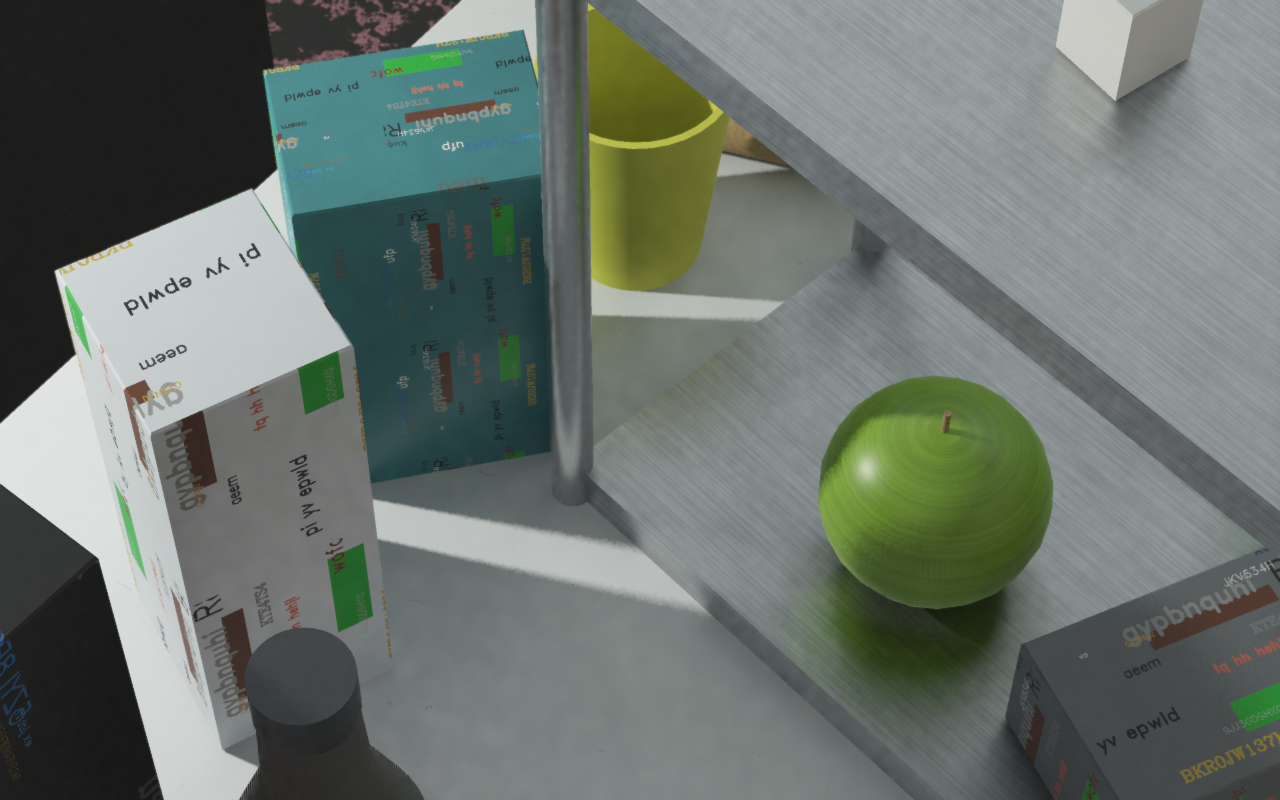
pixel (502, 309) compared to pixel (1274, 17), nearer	pixel (1274, 17)
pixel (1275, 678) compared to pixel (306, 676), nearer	pixel (306, 676)
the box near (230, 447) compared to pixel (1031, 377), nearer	the box near (230, 447)
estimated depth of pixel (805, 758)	102.2 centimetres
